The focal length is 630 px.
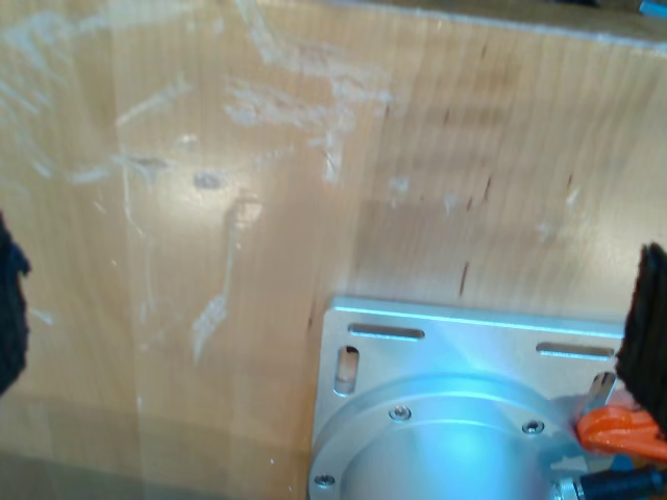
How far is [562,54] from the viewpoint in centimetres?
20.4

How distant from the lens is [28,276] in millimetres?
260

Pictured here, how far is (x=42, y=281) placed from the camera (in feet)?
0.86

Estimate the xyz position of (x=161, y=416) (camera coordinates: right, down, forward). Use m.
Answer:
(-0.084, 0.079, 0.299)

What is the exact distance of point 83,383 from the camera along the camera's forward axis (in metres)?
0.29

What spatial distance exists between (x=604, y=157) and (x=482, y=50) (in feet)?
0.19

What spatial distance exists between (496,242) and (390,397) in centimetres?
8.2

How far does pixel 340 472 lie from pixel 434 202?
13.9 cm

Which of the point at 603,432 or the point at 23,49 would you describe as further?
the point at 603,432

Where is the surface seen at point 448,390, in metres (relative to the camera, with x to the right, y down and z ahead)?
(0.045, 0.060, 0.269)

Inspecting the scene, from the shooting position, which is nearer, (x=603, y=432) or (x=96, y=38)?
(x=96, y=38)

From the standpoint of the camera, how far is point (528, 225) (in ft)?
0.77

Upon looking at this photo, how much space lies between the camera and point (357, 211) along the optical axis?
0.24m

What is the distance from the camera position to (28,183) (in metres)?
0.24

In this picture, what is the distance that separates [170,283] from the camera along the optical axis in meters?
0.26

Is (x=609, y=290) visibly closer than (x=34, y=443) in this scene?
Yes

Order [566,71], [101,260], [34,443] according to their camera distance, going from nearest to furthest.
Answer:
1. [566,71]
2. [101,260]
3. [34,443]

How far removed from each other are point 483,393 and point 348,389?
5.8 centimetres

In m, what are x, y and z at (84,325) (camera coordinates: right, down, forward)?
(-0.109, 0.033, 0.273)

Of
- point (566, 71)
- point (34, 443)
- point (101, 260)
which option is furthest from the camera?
point (34, 443)

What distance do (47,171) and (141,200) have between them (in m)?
0.03

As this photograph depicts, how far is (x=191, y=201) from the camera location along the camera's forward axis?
0.779 ft
